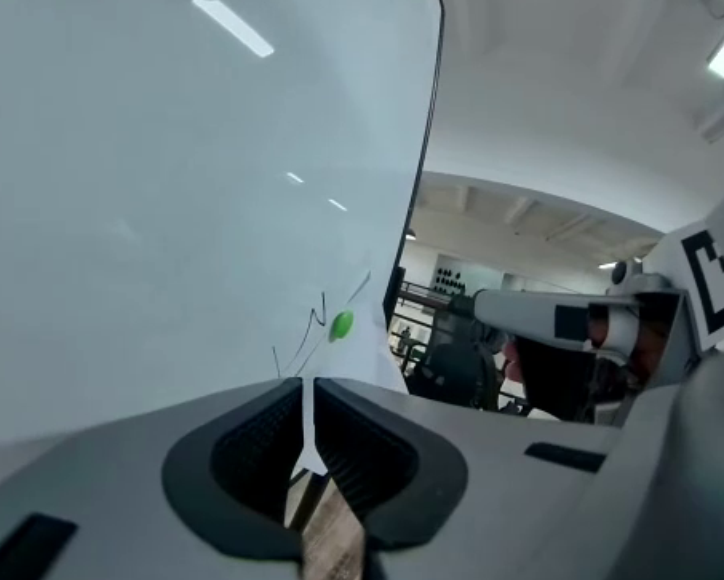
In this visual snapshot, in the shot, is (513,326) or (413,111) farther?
(413,111)

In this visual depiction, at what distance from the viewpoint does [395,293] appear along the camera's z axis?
408mm

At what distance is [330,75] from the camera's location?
0.12 metres

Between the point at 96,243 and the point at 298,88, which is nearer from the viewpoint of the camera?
the point at 96,243

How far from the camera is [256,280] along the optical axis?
0.13 m

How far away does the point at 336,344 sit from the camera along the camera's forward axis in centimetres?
26.3

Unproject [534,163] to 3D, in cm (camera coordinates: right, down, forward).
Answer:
(180.0, -120.5, 204.0)

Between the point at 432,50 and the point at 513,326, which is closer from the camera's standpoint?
the point at 513,326

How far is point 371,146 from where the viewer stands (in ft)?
0.65

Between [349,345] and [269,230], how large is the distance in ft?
0.67

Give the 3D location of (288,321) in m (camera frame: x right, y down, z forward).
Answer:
(-0.052, 0.024, 0.168)

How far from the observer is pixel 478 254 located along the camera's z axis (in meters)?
4.70

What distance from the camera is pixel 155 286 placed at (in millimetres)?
74

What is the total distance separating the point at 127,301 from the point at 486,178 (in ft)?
9.10

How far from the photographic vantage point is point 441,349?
6.032ft

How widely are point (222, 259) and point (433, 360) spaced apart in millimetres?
1914

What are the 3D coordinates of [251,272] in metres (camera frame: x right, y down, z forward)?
(-0.059, -0.009, 0.121)

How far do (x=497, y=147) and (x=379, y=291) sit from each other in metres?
2.64

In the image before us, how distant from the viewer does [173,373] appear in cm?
9.2

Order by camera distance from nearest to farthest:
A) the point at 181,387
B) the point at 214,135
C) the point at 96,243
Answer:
the point at 96,243 < the point at 214,135 < the point at 181,387

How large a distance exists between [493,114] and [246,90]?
9.620ft

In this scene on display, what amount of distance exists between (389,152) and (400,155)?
0.04 meters

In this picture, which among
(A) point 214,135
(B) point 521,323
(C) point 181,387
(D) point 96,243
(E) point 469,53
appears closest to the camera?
(D) point 96,243
